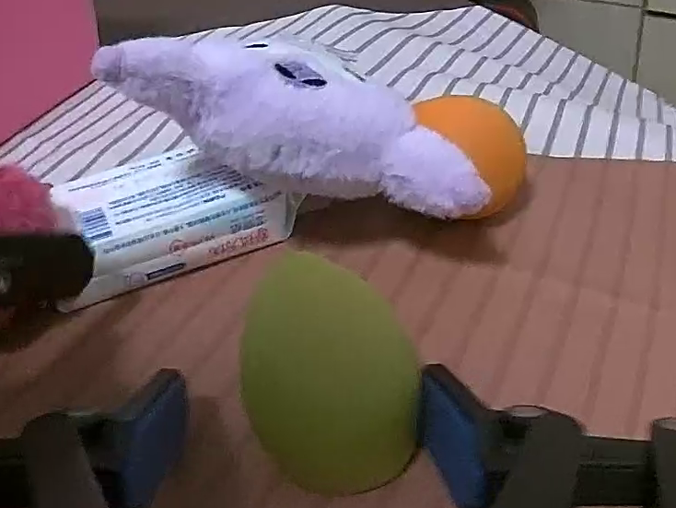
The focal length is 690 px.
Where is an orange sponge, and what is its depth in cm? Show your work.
Location: (474, 141)
Edge pixels: (456, 95), (506, 209)
Span in the image = sqrt((506 - 456)^2 + (209 - 95)^2) = 124 px
Physical span: about 3.9 cm
Depth = focal length * physical span / span in the image = 690 * 3.9 / 124 = 21.7 cm
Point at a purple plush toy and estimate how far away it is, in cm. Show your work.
Location: (290, 123)
Edge pixels: (119, 43), (489, 198)
Span in the image = sqrt((489 - 119)^2 + (198 - 43)^2) = 401 px
Physical span: about 11.1 cm
Depth = focal length * physical span / span in the image = 690 * 11.1 / 401 = 19.1 cm
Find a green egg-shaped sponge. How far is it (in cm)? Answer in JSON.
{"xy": [332, 376], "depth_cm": 13.4}
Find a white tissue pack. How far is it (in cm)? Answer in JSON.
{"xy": [178, 224], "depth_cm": 20.7}
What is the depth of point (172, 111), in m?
0.195
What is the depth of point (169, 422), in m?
0.124
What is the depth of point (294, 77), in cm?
19.1
